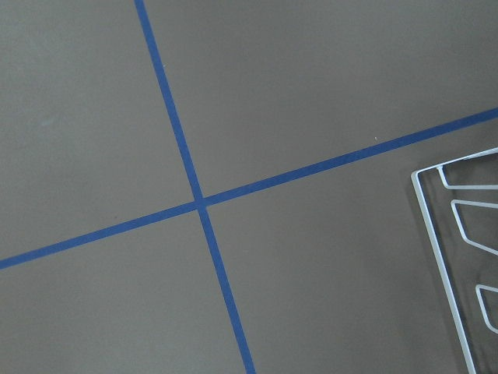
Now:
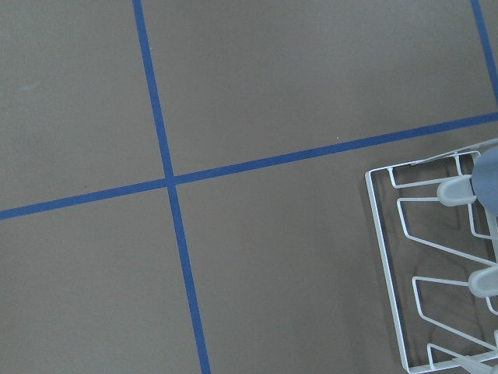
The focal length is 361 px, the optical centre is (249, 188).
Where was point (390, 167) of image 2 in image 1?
[439, 166]
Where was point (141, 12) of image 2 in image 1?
[150, 27]
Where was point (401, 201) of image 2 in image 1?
[456, 203]
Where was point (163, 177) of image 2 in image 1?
[192, 200]
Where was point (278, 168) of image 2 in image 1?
[314, 178]
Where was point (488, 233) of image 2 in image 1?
out of view
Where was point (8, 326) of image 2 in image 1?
[58, 362]
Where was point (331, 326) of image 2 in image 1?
[388, 343]
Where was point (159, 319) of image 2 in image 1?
[205, 346]
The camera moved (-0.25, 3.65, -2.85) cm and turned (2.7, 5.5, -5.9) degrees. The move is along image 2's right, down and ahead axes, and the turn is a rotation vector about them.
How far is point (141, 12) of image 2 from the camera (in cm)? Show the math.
Match in image 1: (150, 27)
Lens distortion: small
Corrected for the turn = (150, 27) rotated by (-2.7, -5.5, 5.9) degrees = (131, 32)
Shift in y = 32 - 12 = 20 px
Pixels from centre = 32 - 188 = -156 px
Depth = (focal length * move down - pixels from centre * move ahead) / shift = (361 * 3.65 - (-156) * (-2.85)) / 20 = (1317.65 - 444.6) / 20 = 873.05 / 20 = 43.7 cm
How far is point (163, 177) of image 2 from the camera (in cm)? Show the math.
Match in image 1: (192, 200)
Lens distortion: small
Corrected for the turn = (192, 200) rotated by (-2.7, -5.5, 5.9) degrees = (154, 210)
Shift in y = 210 - 177 = 33 px
Pixels from centre = 210 - 188 = 22 px
Depth = (focal length * move down - pixels from centre * move ahead) / shift = (361 * 3.65 - 22 * (-2.85)) / 33 = (1317.65 - (-62.7)) / 33 = 1380.35 / 33 = 41.8 cm
